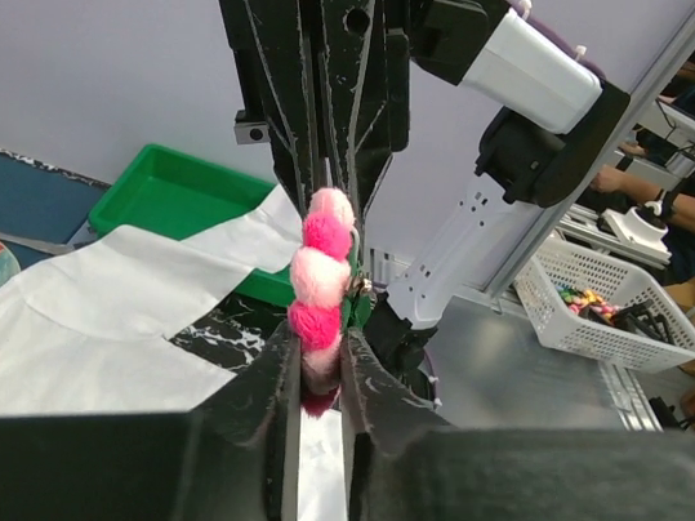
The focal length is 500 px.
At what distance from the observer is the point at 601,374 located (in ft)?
3.062

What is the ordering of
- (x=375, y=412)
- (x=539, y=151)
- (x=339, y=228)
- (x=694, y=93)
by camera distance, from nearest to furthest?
(x=375, y=412)
(x=339, y=228)
(x=539, y=151)
(x=694, y=93)

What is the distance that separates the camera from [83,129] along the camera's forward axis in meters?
0.843

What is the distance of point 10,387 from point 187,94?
51.0cm

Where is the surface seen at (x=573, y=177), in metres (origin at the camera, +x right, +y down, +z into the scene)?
(0.213, -0.079, 0.482)

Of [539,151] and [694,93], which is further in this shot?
[694,93]

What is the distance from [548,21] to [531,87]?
397 millimetres

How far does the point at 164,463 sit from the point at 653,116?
1.102 m

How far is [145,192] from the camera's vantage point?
84.6 centimetres

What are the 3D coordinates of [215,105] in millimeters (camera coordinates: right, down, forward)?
(-216, -254, 819)

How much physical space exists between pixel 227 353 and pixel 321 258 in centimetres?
56.8

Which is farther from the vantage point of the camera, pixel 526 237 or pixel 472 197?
pixel 526 237

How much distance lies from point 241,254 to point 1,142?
47.3cm

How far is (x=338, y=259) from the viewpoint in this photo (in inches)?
5.22

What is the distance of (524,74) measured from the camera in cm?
38.2

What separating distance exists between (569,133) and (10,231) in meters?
0.705

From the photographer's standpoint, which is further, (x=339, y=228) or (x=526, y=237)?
(x=526, y=237)

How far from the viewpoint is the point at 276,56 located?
170mm

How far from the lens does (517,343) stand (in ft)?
2.990

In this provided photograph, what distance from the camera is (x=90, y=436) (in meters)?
0.033

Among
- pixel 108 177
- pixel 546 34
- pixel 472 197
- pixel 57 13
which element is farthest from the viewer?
pixel 108 177

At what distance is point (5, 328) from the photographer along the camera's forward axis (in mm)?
543

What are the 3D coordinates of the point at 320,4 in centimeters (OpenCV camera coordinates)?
(-0.9, -8.5, 16.8)
